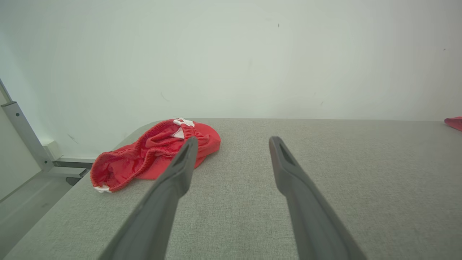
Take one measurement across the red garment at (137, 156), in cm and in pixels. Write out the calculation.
Physical span ~ 21.6 cm
Endpoints: (91, 170), (217, 133)
Span in the image = sqrt((217 - 91)**2 + (170 - 133)**2) = 131 px
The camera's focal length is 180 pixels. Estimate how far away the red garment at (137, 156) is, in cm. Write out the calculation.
Distance from the camera = focal length * physical span / span in the image = 180 * 21.6 / 131 = 29.7 cm
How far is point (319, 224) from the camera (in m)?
0.061
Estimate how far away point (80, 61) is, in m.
0.620
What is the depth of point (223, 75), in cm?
60.9
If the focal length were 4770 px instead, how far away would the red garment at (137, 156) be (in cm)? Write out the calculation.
Distance from the camera = focal length * physical span / span in the image = 4770 * 21.6 / 131 = 786.5 cm
